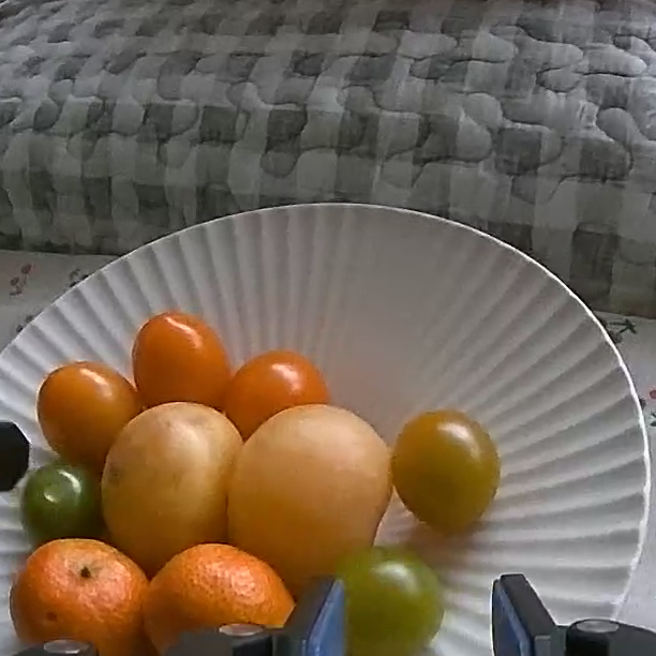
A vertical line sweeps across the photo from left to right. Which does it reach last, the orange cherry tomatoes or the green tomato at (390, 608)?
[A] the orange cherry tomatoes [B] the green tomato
B
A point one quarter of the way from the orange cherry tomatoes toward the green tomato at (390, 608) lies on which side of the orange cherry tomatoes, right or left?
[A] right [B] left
A
